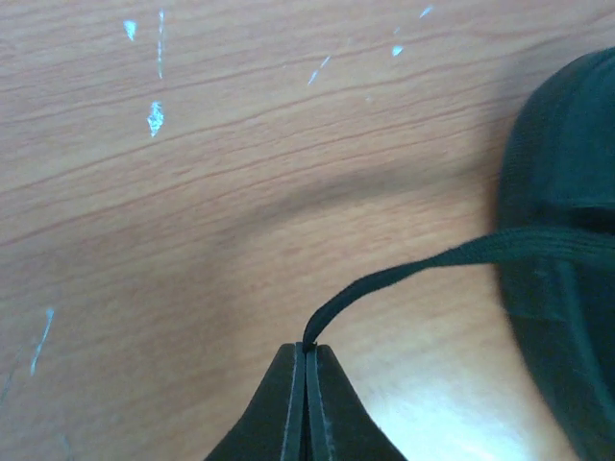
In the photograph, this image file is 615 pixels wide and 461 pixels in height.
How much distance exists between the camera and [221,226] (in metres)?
0.136

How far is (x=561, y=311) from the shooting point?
117 mm

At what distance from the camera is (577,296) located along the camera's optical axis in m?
0.114

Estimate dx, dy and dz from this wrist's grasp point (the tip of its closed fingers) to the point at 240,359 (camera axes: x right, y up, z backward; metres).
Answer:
(-0.022, -0.009, -0.033)

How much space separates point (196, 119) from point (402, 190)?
3.26 inches

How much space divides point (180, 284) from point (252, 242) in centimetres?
2.9

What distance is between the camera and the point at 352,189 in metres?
0.143

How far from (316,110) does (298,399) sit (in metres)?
0.111

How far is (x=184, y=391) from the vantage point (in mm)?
125

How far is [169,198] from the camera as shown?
5.33 inches

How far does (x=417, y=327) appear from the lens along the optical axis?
0.447ft

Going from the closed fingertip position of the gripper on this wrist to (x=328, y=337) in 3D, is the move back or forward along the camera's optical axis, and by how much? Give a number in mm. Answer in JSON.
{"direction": "forward", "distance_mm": 37}

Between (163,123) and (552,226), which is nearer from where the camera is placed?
(552,226)

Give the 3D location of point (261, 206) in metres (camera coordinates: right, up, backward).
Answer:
(-0.015, 0.009, -0.138)

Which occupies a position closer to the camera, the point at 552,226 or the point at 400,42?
the point at 552,226

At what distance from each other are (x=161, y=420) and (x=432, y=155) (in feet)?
0.450

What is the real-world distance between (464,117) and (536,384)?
106 millimetres

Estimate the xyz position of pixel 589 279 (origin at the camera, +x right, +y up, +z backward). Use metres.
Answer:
(0.086, -0.014, -0.112)

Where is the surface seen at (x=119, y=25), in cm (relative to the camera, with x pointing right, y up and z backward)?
(-7.2, 8.1, -14.5)

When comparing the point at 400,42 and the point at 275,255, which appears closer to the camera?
the point at 275,255

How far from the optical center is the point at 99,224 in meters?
0.131

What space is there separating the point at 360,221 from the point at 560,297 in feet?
0.225

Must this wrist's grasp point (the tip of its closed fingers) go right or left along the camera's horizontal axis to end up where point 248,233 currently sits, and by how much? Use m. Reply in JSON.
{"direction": "left", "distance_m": 0.021}

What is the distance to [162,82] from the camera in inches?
5.62

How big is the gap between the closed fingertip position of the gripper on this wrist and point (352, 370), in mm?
42
